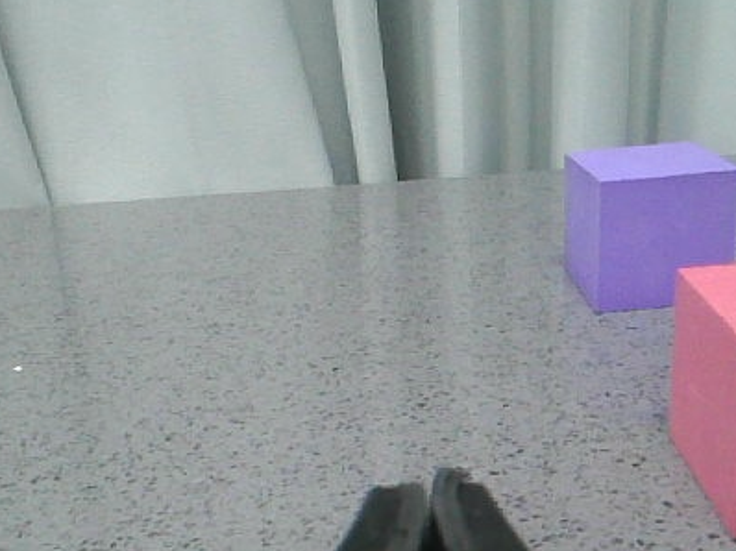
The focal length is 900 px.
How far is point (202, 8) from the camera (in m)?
0.586
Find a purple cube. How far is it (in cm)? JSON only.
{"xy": [651, 209], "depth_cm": 38.4}
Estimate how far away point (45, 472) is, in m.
0.306
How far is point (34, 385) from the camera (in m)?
0.369
